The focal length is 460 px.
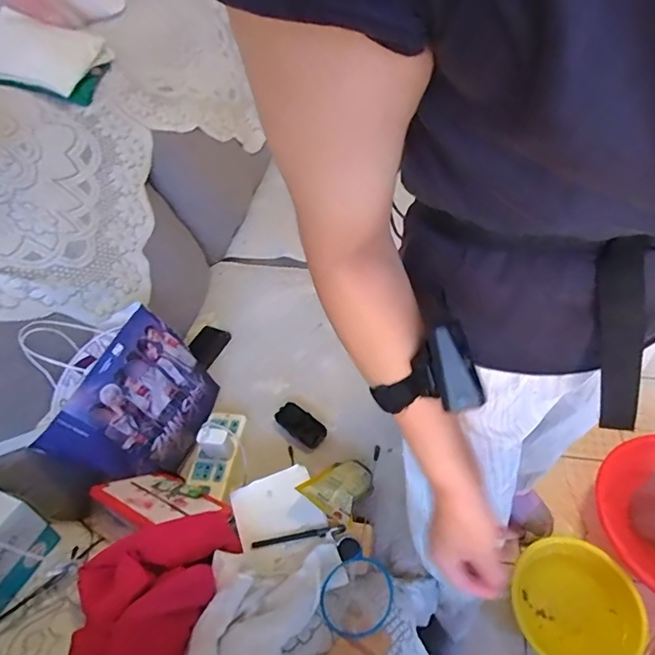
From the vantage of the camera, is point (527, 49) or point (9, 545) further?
point (9, 545)

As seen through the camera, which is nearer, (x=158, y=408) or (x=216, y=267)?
(x=158, y=408)

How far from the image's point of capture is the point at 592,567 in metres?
0.969

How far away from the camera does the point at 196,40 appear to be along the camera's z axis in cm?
129.5

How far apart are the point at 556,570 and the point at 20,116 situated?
1.432m

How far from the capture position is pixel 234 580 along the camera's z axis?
61.2 centimetres

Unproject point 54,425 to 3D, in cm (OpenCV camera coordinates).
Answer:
(-40.7, 14.8, 71.6)

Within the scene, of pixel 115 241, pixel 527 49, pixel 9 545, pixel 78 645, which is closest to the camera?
pixel 527 49

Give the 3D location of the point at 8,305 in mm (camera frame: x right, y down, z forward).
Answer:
(-492, -33, 747)

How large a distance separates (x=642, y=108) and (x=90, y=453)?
826 mm

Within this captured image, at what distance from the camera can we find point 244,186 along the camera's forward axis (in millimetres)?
1398

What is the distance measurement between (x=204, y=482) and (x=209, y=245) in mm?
681

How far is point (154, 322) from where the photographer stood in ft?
2.837

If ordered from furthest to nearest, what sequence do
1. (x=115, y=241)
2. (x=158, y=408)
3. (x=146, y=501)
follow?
1. (x=115, y=241)
2. (x=158, y=408)
3. (x=146, y=501)

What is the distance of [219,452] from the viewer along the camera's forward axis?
85.9 centimetres

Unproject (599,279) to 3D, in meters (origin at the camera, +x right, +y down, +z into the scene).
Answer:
(0.215, -0.038, 0.346)

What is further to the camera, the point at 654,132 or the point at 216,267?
the point at 216,267

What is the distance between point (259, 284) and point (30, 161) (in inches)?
20.71

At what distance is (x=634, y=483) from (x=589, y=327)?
0.909 m

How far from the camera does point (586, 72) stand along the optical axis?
0.161 metres

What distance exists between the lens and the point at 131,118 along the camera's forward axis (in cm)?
108.1

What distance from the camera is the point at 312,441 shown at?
86.6cm

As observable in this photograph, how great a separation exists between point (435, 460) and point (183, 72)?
122.2cm
